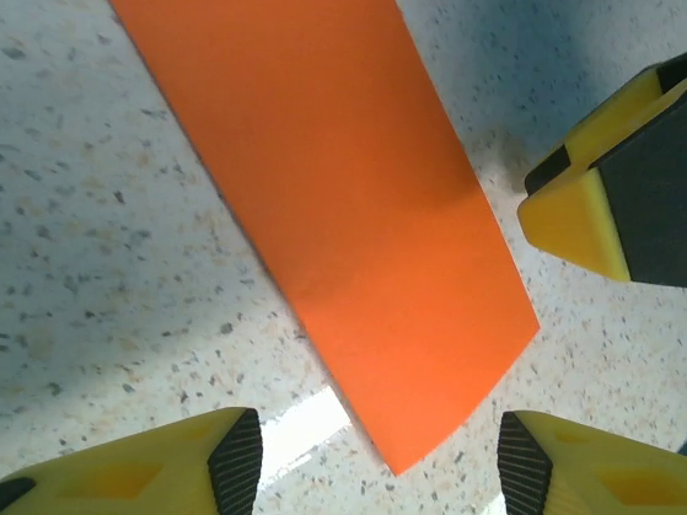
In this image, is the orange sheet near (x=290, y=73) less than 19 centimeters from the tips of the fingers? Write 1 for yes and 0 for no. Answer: 1
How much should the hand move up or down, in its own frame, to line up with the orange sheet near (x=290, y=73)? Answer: 5.5 centimeters up
